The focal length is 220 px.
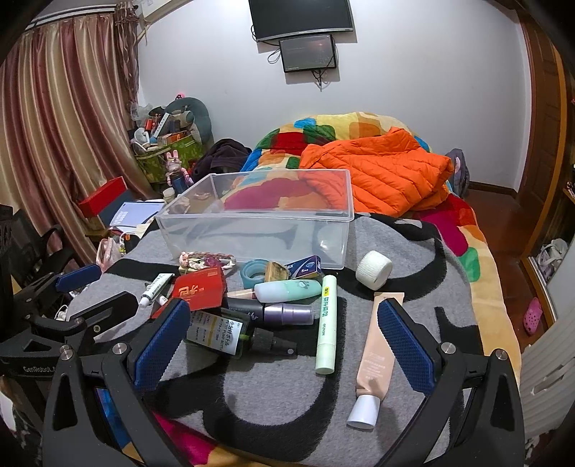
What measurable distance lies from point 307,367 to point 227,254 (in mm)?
177

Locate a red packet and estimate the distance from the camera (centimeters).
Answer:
(201, 291), 19.1 centimeters

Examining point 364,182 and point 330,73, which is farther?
point 330,73

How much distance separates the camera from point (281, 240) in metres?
0.250

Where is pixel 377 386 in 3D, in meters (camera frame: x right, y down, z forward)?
(0.070, 0.109, 0.126)

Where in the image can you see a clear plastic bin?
(259,219)

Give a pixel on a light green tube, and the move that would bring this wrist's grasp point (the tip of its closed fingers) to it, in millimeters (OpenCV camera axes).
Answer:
(327, 323), offset (38, 37, 50)

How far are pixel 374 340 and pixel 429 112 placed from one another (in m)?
1.861

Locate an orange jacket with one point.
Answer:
(381, 176)

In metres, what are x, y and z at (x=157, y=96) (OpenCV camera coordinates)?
(-1.252, -1.423, 1.623)

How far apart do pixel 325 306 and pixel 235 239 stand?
135 millimetres

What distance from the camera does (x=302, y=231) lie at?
0.771 ft

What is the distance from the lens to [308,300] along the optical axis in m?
0.223

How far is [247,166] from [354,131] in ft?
1.575

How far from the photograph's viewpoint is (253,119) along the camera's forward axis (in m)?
1.672

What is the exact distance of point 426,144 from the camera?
0.814m

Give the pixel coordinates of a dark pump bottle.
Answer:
(234, 334)

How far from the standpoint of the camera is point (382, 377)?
13.2cm

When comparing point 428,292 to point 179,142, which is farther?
point 179,142

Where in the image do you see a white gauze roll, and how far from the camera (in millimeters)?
(374,269), 207 millimeters

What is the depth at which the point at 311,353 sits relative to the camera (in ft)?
0.568

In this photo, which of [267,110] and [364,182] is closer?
[364,182]

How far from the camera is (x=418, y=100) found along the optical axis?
1.217m
